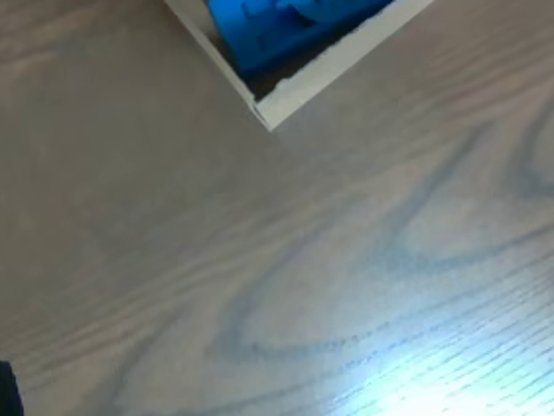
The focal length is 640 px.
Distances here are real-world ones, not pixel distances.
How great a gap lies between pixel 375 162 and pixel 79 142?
0.187m

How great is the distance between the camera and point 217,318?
0.402 m

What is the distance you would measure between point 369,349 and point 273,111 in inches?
6.27

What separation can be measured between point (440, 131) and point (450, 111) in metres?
0.014

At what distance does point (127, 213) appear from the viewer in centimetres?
40.8

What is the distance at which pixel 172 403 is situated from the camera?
404 millimetres

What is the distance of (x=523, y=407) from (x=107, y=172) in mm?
294

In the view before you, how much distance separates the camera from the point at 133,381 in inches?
16.00

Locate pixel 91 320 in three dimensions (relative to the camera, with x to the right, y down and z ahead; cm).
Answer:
(-11.5, 6.9, 40.9)

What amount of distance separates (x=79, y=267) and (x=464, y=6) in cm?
29.1

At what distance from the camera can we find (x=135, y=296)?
407 mm

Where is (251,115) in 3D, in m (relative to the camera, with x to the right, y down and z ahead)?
(-0.016, -0.059, 0.402)

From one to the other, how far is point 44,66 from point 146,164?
9.3 cm

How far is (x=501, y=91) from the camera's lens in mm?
389

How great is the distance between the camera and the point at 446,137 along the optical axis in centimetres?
39.1

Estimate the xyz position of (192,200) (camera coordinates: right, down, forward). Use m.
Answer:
(-0.052, -0.005, 0.404)

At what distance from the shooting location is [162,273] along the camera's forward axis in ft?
1.330

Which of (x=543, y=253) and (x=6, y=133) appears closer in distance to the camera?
(x=543, y=253)

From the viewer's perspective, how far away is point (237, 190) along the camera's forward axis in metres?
0.402
